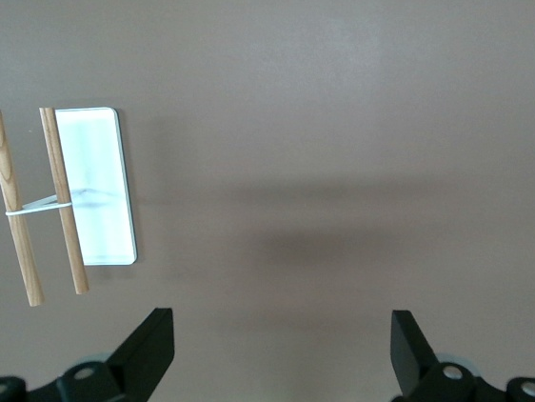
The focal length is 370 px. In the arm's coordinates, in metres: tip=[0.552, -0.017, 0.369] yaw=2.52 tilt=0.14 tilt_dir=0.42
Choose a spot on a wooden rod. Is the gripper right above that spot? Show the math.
Wooden rod: at (48, 113)
Going straight down, the gripper lands at: (319, 166)
Offset right in the image ≈ -0.310 m
Offset up in the image ≈ 0.084 m
Image right, in the arm's axes = (cos(yaw), sin(yaw)) = (cos(2.52), sin(2.52)) = (-0.813, 0.582)
Image up, in the arm's axes = (-sin(yaw), cos(yaw)) = (-0.582, -0.813)
Move = offset right × image right + offset up × image up = -0.310 × (-0.813, 0.582) + 0.084 × (-0.582, -0.813) = (0.203, -0.249) m
Goal = tip + move = (0.552, -0.017) + (0.203, -0.249) = (0.755, -0.266) m
Distance to move = √(0.203² + (-0.249)²) = 0.321 m
Lined up (within 0.02 m)? 0.321 ≥ 0.02, so no
